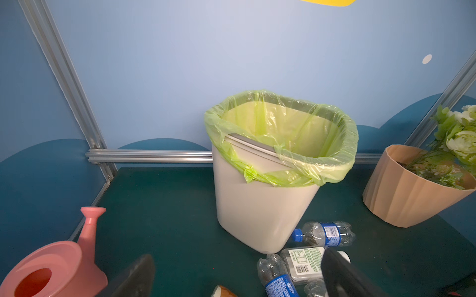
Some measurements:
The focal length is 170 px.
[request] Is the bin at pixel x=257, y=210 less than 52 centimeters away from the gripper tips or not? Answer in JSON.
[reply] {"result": true}
